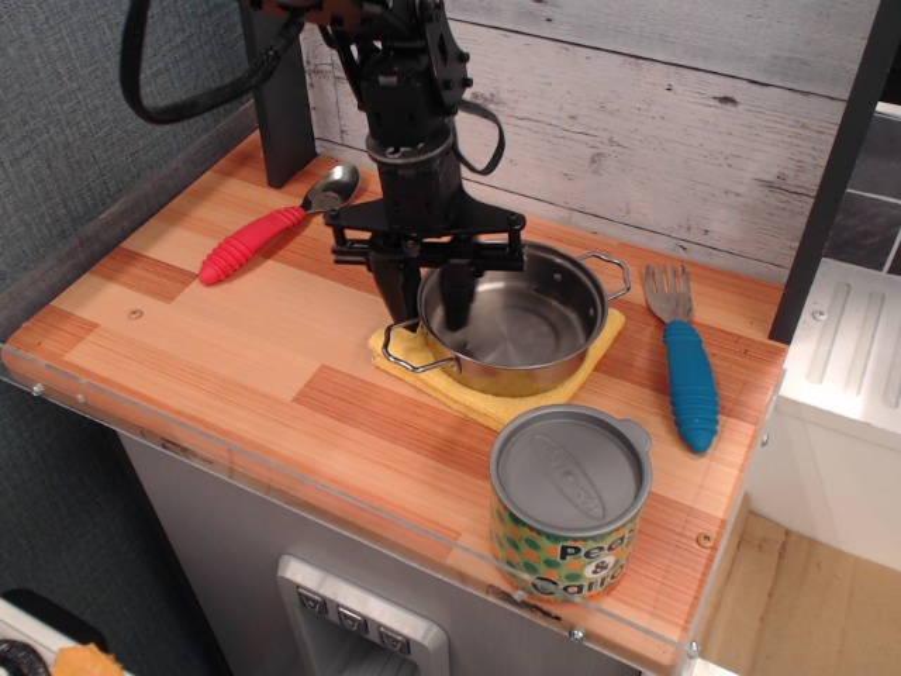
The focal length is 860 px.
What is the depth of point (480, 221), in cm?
41.6
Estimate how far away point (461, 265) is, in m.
0.42
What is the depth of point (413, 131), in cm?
37.9
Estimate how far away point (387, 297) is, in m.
0.45
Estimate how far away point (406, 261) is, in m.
0.44
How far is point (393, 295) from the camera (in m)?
0.45
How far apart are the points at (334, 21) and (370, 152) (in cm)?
7.1
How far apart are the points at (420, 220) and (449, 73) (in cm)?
7.1
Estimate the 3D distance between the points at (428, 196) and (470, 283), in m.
0.05
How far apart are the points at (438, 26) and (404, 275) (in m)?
0.14
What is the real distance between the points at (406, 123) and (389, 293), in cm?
9.9
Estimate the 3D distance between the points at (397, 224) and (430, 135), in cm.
5.2
